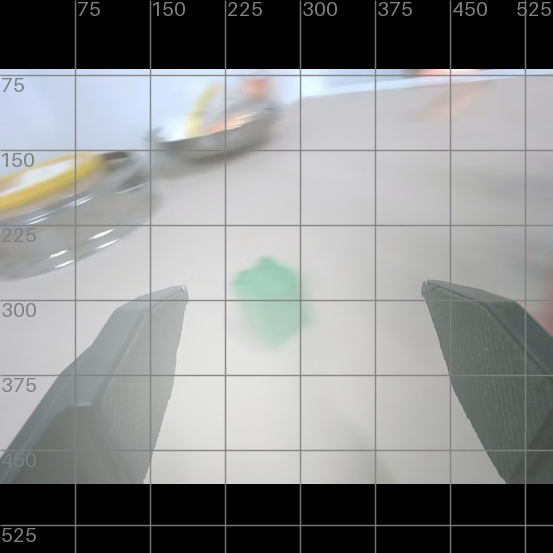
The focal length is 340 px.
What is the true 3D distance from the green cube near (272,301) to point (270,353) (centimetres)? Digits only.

3

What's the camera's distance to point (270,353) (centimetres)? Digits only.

19

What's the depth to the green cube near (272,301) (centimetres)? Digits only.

18

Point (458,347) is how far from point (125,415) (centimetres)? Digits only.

8

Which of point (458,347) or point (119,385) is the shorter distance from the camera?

point (119,385)

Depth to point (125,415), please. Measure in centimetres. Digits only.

6

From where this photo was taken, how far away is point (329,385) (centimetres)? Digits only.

16

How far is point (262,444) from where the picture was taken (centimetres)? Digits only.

15

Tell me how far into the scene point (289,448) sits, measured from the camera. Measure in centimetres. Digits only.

14

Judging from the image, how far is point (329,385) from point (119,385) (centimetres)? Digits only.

12

